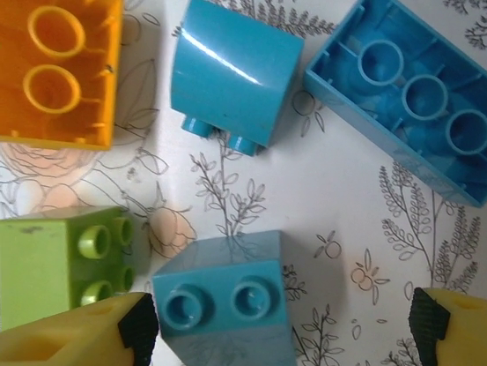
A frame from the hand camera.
Using the usual image convention with the origin at the top-left corner, which has a smaller row index: the small blue brick at [228, 317] or the long blue brick at [426, 97]? The long blue brick.
Poking the green brick at [56, 260] so it drifts away from the long blue brick at [426, 97]: left or right side, as the camera sees it? Right.
Taking the long blue brick at [426, 97] as zero, is the gripper's sideways error toward the camera's left or right? Left.
If a sheet were pulled sideways across the picture so it covered the small blue brick at [228, 317] before the orange brick at [52, 70], which side would it come from, right or left? Right.
Suppose someone rolled the orange brick at [52, 70] directly at the small blue brick at [228, 317]. Would it head toward the left or right of the photo? Right.
